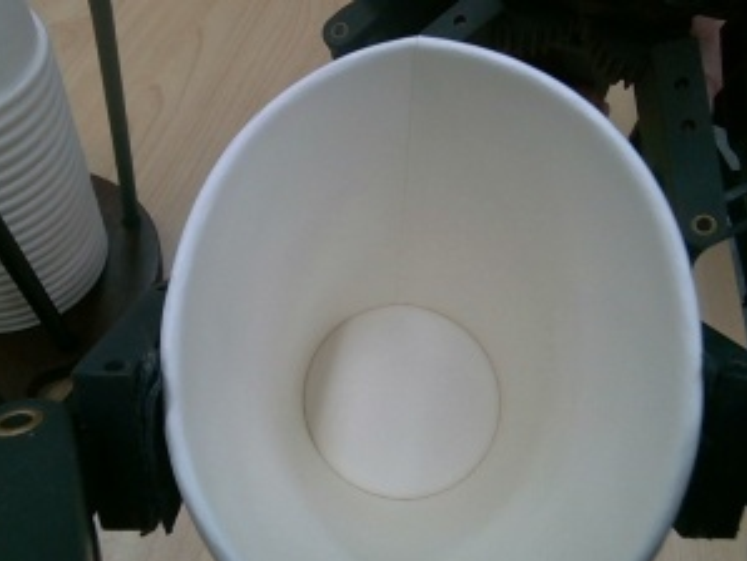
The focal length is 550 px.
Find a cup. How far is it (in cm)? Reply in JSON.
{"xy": [422, 326], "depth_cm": 13.6}
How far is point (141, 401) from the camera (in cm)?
6.8
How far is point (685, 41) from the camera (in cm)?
12.9
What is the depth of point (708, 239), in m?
0.126
